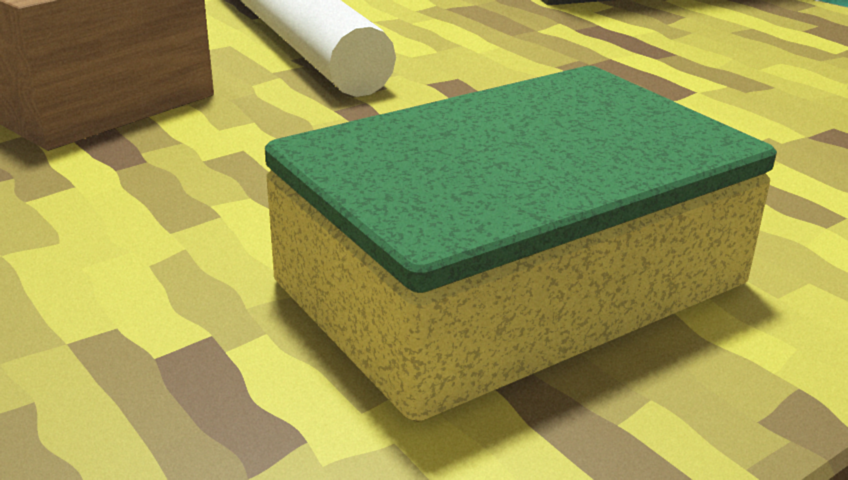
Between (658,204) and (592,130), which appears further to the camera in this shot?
(592,130)

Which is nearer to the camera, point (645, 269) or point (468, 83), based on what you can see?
point (645, 269)

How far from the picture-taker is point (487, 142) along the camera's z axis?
0.705 feet

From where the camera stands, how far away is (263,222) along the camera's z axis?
257mm

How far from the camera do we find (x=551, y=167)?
20.4 cm

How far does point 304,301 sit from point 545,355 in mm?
56

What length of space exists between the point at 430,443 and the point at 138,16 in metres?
0.18

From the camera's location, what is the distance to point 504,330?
0.19 meters

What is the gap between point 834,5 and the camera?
441 millimetres

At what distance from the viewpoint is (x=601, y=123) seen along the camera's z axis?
225 mm

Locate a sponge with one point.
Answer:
(509,228)

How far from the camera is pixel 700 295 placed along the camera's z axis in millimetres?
222

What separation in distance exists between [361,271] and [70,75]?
15.1 cm

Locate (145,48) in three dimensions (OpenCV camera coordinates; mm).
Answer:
(-89, -61, 306)

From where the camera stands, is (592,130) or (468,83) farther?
(468,83)

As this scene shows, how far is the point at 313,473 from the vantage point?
0.579 ft

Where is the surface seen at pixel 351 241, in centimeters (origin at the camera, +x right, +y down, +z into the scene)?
(-1.4, 0.0, 18.9)

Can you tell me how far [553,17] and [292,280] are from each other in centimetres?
24.1
